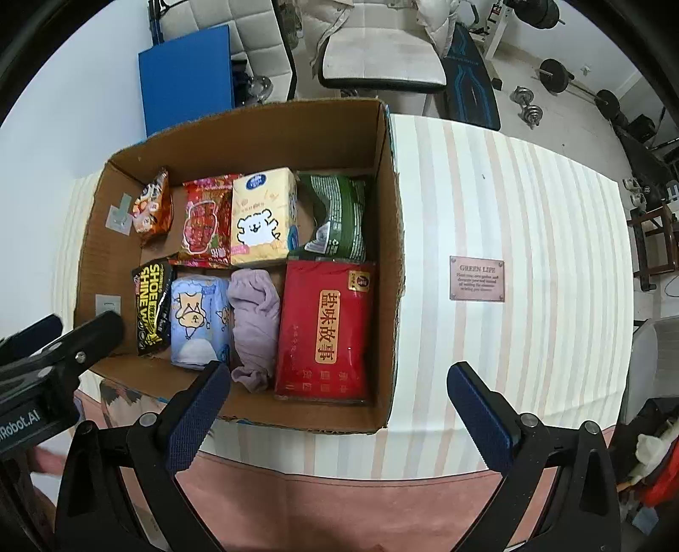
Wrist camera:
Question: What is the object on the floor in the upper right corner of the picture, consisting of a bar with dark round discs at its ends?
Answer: A barbell

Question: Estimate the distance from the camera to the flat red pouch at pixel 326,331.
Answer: The camera is 19.0 centimeters from the flat red pouch at pixel 326,331.

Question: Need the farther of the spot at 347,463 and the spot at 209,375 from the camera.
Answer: The spot at 347,463, by depth.

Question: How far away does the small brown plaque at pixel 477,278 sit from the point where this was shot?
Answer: It's 25.6 centimeters away.

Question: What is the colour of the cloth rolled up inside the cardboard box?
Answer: The rolled cloth is a pale purple.

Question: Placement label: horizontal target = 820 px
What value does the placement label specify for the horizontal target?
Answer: 820 px

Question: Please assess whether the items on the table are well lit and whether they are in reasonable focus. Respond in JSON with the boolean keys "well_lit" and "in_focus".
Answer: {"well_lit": true, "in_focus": true}

